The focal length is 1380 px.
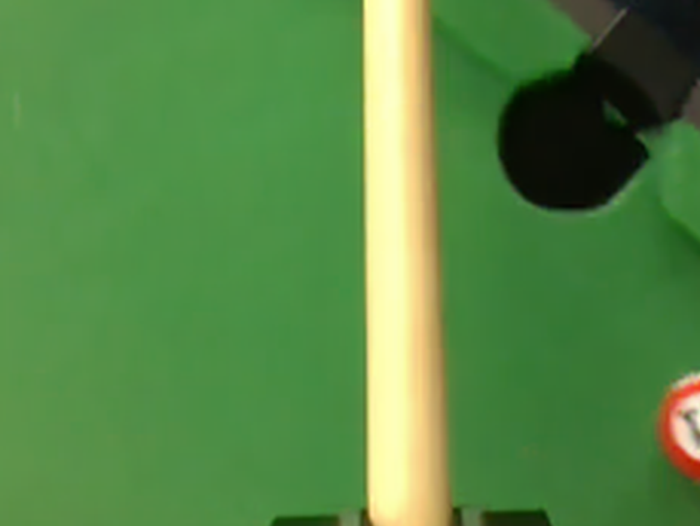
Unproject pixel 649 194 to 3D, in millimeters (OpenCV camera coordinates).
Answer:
(70, -16, 317)

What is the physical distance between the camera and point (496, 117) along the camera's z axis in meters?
0.32

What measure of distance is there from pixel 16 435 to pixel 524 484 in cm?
11.6

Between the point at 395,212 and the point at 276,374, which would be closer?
the point at 395,212

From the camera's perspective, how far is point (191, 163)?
1.036 ft

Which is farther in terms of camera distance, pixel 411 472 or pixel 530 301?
pixel 530 301

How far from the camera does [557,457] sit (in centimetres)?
32.3

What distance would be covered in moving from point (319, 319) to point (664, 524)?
94mm

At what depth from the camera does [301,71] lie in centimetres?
31.4

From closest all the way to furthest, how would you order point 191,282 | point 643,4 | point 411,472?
point 411,472 → point 191,282 → point 643,4

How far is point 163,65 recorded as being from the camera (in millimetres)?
314

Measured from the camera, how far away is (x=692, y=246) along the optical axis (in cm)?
31.8

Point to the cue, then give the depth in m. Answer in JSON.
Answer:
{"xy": [392, 139], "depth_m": 0.182}

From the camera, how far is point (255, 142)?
315 millimetres

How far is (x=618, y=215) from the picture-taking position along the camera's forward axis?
318 millimetres

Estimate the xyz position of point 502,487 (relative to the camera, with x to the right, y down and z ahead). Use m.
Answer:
(0.036, 0.052, 0.323)

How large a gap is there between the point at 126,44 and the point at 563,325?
119 mm

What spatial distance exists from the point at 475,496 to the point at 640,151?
3.53 inches
